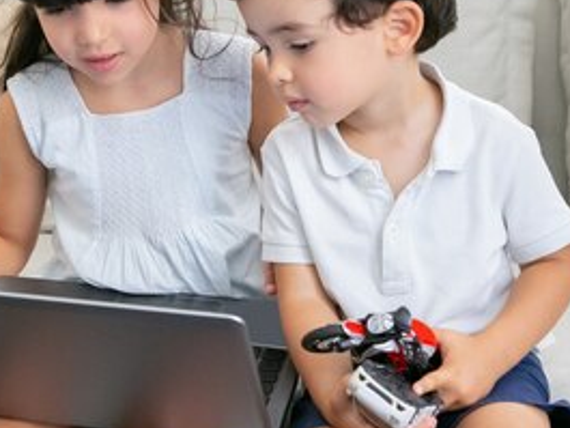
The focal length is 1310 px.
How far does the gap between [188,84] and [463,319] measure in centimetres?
39

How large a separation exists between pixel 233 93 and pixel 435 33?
272 millimetres

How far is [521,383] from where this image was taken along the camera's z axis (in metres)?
1.20

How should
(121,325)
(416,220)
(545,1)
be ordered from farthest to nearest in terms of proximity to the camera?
(545,1) → (416,220) → (121,325)

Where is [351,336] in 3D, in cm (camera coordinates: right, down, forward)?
(5, 10, 104)

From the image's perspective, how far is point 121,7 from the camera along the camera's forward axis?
125cm

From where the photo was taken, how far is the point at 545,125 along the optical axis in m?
1.79

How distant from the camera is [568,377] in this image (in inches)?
52.7

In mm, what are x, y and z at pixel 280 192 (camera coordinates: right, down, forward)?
(-4, -21, 1256)

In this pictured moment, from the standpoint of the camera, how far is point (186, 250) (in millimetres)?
1390

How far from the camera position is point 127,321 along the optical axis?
3.24ft

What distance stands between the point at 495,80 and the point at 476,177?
0.50 meters

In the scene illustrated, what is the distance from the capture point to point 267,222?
4.17ft

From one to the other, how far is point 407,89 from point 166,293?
343mm

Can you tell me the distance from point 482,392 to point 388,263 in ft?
0.51

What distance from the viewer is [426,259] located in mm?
1235

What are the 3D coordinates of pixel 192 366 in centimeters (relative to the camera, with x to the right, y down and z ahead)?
(-7, 12, 103)

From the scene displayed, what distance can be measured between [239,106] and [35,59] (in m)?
0.23

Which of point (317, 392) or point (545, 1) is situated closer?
point (317, 392)

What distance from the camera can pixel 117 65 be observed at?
4.19 ft

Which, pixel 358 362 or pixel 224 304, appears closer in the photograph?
pixel 358 362

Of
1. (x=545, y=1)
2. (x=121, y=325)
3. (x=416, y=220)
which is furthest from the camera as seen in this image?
(x=545, y=1)
